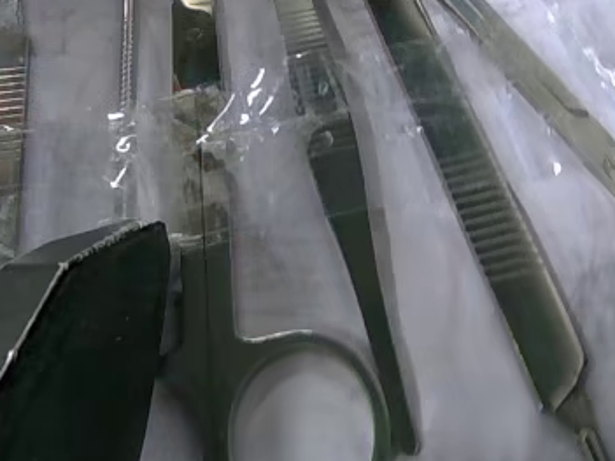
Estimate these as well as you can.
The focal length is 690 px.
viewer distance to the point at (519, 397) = 9 centimeters
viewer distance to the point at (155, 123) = 12 centimeters
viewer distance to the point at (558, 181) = 10 centimeters
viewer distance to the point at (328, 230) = 10 centimeters
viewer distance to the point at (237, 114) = 12 centimeters
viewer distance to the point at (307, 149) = 11 centimeters
